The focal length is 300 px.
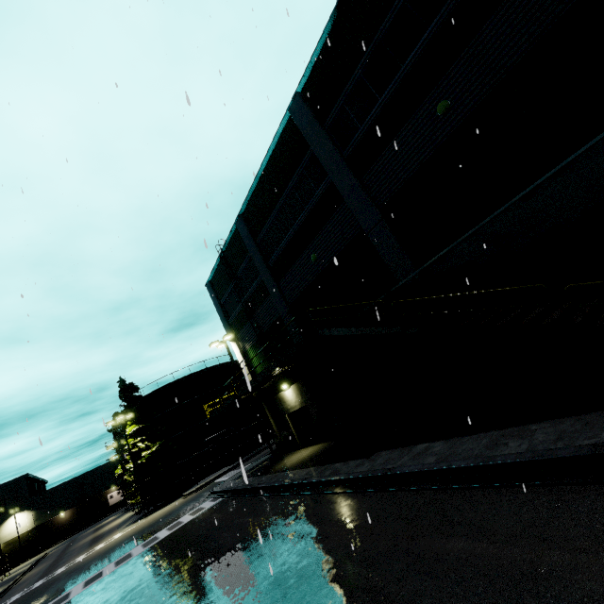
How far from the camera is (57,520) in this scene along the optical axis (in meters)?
67.3

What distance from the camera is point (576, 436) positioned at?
564 cm

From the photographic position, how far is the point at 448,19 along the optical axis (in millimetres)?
8984

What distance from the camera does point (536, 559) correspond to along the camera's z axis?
3.96 meters

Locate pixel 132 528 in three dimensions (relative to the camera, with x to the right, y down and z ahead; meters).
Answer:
(-15.53, 20.72, 27.69)

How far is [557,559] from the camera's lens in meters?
3.82

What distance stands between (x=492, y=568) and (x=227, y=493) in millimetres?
19159

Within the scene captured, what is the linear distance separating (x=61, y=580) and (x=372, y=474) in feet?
82.5

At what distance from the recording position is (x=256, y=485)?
1611 centimetres

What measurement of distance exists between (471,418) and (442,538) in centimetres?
500

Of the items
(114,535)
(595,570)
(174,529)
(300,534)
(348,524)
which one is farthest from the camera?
(114,535)

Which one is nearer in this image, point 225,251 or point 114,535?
point 225,251

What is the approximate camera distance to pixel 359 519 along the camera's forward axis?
744 cm

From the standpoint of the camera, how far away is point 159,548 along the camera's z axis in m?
14.9

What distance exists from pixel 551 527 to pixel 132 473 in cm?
3682

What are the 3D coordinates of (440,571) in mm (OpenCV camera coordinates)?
(2099, 4092, 4586)

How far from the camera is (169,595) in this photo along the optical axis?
8.90m

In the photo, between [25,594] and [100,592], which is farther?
[25,594]

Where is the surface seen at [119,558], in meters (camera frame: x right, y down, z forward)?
(-10.69, 14.99, 17.67)

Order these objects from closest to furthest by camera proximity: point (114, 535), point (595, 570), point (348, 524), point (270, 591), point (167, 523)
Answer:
point (595, 570) < point (270, 591) < point (348, 524) < point (167, 523) < point (114, 535)

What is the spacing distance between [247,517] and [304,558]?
257 inches

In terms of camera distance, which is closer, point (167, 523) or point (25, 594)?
point (167, 523)

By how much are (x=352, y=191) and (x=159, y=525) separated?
2554 centimetres
